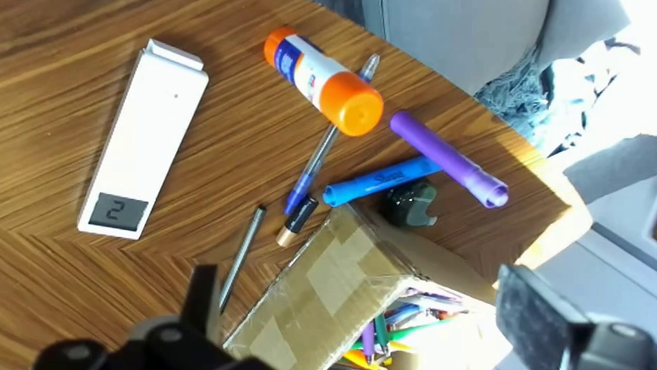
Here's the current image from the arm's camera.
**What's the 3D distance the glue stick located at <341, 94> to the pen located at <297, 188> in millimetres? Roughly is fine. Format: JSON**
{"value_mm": 153}

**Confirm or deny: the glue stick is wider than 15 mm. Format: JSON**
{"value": true}

